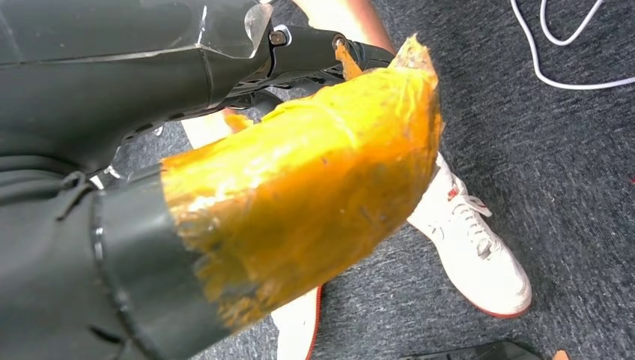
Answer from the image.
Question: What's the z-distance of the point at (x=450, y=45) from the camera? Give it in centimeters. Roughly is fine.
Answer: 61 centimeters

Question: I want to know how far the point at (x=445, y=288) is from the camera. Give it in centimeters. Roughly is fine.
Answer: 52 centimeters

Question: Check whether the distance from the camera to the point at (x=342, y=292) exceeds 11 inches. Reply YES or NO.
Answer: YES

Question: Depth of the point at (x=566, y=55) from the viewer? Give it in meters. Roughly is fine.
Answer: 0.51 meters

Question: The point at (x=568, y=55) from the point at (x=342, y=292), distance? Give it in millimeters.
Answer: 546 millimeters

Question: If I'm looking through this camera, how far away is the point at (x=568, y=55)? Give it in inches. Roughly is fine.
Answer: 20 inches

